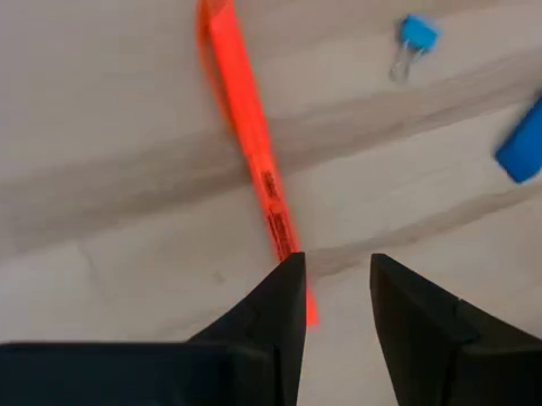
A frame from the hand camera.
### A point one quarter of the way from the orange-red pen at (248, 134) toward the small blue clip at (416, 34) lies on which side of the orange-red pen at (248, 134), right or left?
right

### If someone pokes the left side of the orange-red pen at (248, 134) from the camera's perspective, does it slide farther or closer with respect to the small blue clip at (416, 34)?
closer

